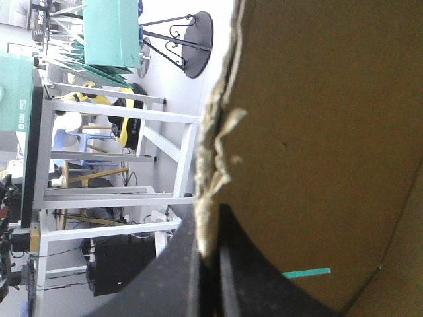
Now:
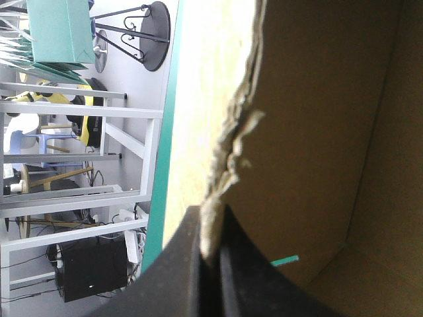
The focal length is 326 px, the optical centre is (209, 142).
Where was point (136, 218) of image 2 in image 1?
[167, 220]
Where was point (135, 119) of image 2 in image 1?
[173, 124]
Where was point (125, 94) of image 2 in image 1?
[164, 99]
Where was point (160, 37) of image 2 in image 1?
[202, 46]
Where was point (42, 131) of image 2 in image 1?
[83, 130]
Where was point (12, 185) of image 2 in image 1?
[52, 180]
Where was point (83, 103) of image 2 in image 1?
[124, 105]
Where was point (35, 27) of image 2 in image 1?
[88, 32]
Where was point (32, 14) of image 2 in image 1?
[87, 20]
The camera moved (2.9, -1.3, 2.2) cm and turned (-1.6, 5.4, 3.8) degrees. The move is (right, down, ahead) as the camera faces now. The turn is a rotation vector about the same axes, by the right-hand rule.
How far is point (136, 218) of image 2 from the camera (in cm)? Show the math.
In image 1: (167, 220)
Lens distortion: small
Corrected for the turn = (167, 220) rotated by (1.6, -5.4, -3.8) degrees = (141, 215)
Shift in x = 141 − 136 = 5 px, too small to triangulate
Estimated depth ≈ 237.5 cm
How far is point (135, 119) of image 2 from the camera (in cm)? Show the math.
In image 1: (173, 124)
Lens distortion: small
Corrected for the turn = (173, 124) rotated by (1.6, -5.4, -3.8) degrees = (140, 118)
Shift in x = 140 − 135 = 5 px, too small to triangulate
Estimated depth ≈ 275.8 cm
